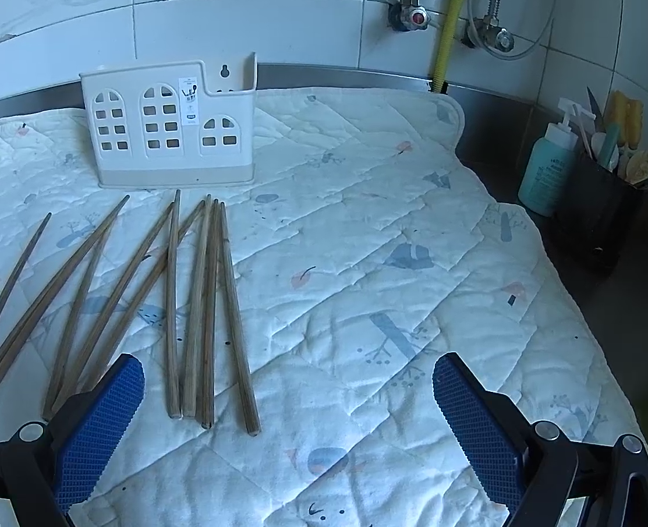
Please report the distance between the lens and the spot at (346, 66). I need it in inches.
18.4 inches
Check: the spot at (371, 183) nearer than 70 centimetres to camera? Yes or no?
yes
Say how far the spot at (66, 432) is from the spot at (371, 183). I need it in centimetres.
39.9 centimetres
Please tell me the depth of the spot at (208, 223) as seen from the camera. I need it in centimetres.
31.7 centimetres
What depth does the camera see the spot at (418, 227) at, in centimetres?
34.6 centimetres
